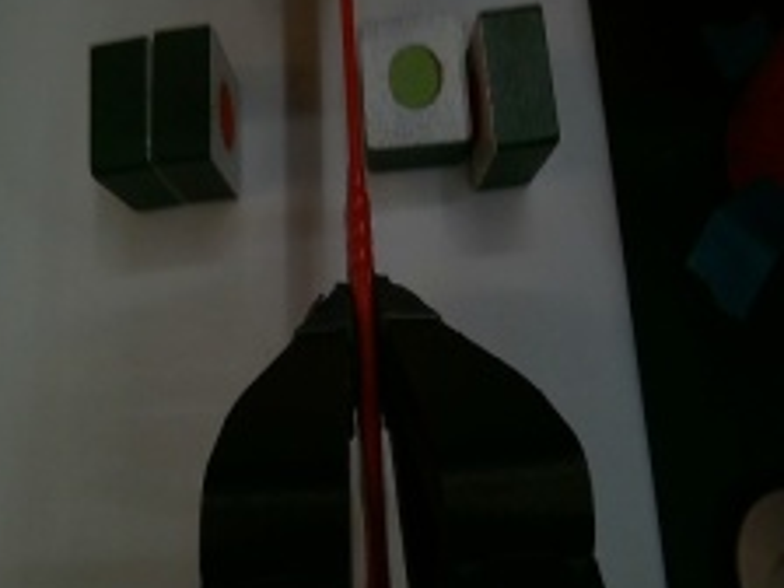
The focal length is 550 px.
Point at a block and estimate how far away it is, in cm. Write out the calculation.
Position in the image: (512, 89)
Edges: (470, 96), (551, 96)
Size in pixels = 551 - 470 = 81 px
Real size ≈ 2.9 cm
Distance = focal length * real size / size in pixels = 550 * 2.9 / 81 = 19.7 cm
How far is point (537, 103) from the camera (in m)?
0.193
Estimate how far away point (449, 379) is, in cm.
9.0
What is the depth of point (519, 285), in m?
0.218
